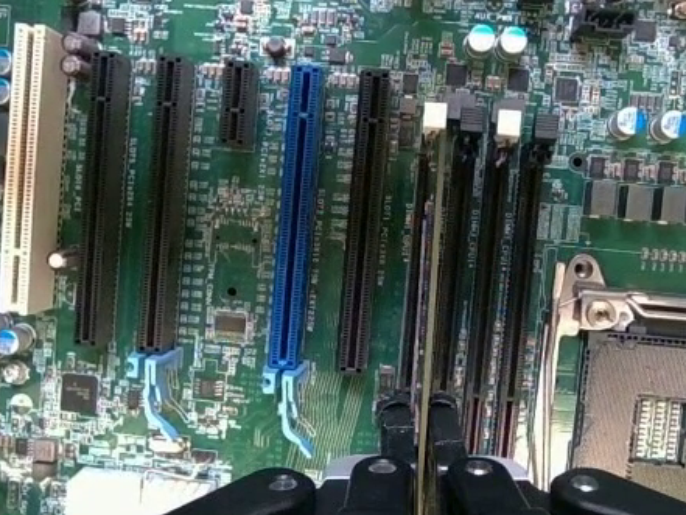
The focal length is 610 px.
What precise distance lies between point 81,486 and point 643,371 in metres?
0.177

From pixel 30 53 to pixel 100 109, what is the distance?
0.025m

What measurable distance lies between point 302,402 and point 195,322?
4.2cm

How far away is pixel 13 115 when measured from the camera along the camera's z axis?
18.3 cm

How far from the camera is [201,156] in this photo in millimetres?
194

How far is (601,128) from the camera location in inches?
7.17

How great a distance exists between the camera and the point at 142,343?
19.0cm

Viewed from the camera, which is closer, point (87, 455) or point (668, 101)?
point (668, 101)

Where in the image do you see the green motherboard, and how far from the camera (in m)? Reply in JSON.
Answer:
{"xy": [227, 380], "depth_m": 0.197}

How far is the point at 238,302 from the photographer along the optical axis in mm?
196

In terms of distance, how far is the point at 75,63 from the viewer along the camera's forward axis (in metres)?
0.185

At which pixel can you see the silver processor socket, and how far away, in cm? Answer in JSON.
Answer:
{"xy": [665, 395], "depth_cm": 18.3}

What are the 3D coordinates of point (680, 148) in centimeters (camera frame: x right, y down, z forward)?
(10.2, -3.3, 18.0)

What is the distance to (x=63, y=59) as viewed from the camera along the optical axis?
18.8cm

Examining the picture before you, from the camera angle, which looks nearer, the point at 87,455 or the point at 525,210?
the point at 525,210

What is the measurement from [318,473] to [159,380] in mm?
58

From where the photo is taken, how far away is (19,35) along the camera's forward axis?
18.1cm

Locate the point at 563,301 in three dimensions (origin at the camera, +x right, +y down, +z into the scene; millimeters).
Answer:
(67, 13, 184)
